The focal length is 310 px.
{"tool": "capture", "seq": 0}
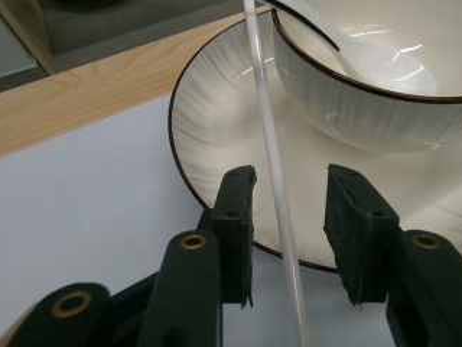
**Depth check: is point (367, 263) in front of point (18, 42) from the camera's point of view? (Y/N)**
Y

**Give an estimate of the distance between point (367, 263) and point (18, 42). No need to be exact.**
~1.37 m

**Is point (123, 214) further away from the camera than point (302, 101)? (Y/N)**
Y

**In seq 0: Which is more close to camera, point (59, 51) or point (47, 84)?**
Point (47, 84)

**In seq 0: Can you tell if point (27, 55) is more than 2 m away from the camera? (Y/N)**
N

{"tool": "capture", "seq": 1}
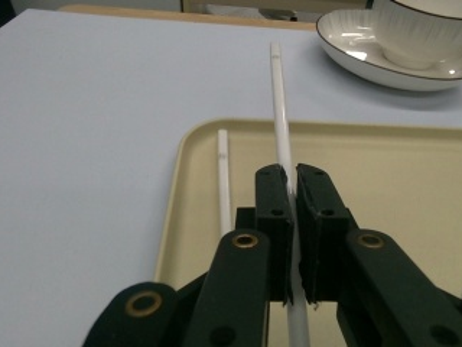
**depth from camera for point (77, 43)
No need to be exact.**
~0.35 m

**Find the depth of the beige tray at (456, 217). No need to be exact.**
~0.19 m

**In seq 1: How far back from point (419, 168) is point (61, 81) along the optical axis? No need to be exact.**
~0.07 m

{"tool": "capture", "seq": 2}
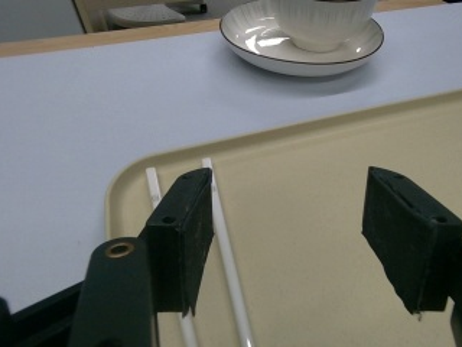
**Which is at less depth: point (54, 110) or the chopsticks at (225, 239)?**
The chopsticks at (225, 239)

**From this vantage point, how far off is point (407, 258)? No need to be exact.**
~0.08 m

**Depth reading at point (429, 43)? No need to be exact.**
~0.37 m

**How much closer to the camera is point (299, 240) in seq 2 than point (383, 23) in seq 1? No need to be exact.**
0.11 m

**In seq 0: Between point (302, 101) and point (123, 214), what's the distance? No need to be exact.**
~0.11 m

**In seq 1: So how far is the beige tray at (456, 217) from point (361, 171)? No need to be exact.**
~0.07 m

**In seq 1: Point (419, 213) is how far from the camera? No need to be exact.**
~0.19 m

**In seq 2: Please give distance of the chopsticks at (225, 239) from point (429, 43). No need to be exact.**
~0.37 m

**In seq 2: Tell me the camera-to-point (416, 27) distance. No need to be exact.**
~0.40 m

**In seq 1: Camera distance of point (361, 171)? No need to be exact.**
~0.22 m

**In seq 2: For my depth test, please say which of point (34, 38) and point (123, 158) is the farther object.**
Point (34, 38)

